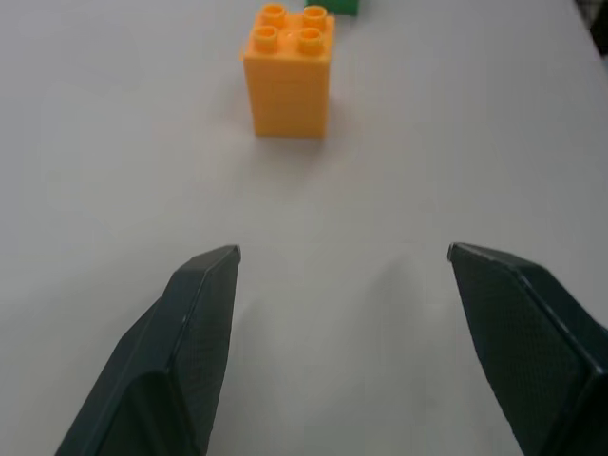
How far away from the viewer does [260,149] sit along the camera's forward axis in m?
0.149

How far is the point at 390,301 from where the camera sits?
107 mm

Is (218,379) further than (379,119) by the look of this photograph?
No

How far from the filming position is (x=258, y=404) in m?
0.091

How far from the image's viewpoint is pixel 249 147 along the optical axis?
0.491 feet

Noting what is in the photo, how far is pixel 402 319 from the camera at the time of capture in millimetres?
103

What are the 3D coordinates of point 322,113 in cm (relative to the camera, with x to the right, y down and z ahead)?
(0.7, -4.4, 14.3)

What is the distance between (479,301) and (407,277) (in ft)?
0.098

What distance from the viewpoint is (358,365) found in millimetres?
97

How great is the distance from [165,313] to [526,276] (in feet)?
0.213

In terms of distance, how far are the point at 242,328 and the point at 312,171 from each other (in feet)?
0.213

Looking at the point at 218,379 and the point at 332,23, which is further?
the point at 332,23

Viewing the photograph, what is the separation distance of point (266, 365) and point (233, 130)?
0.321ft

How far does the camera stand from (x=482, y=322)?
0.081 metres

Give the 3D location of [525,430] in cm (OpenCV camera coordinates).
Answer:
(4.0, 3.7, 6.7)

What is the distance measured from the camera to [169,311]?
0.211 ft

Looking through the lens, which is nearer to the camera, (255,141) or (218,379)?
(218,379)
